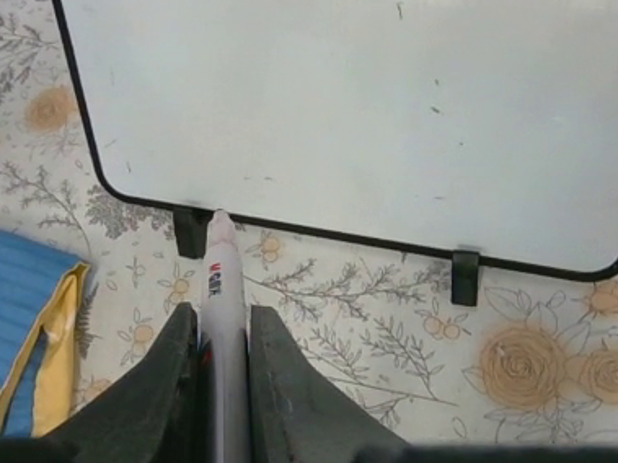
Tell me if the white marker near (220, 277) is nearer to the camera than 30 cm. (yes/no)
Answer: Yes.
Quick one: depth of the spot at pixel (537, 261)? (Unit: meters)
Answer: Roughly 0.356 m.
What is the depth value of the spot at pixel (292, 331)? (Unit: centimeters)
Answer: 40.3 cm.
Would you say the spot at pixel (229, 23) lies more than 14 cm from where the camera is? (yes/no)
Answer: Yes.
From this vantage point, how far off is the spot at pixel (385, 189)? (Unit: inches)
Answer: Roughly 14.3 in.
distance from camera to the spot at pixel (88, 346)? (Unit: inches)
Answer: Depth: 16.8 in.
